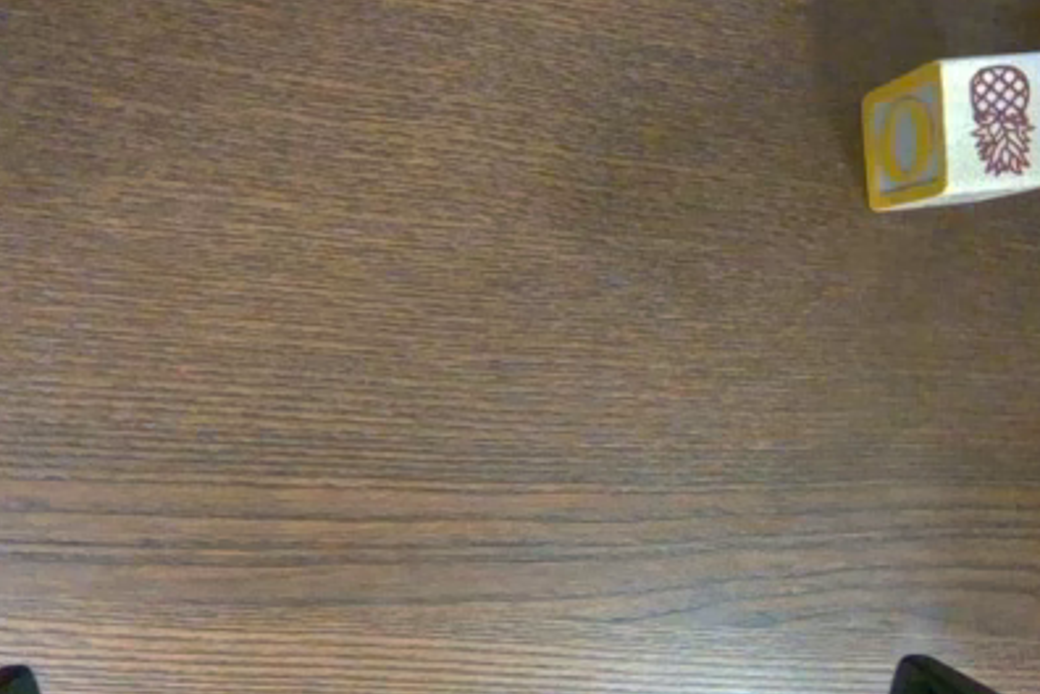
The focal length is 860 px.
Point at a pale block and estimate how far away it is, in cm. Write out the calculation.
Position in the image: (962, 132)
Edges: (957, 58), (969, 202)
Apparent size = √((969 − 957)² + (202 − 58)²) = 144 px
Physical size ≈ 3.2 cm
Depth = focal length × physical size / apparent size = 860 × 3.2 / 144 = 19.1 cm
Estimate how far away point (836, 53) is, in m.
0.217
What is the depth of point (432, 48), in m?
0.202
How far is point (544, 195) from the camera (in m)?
0.209
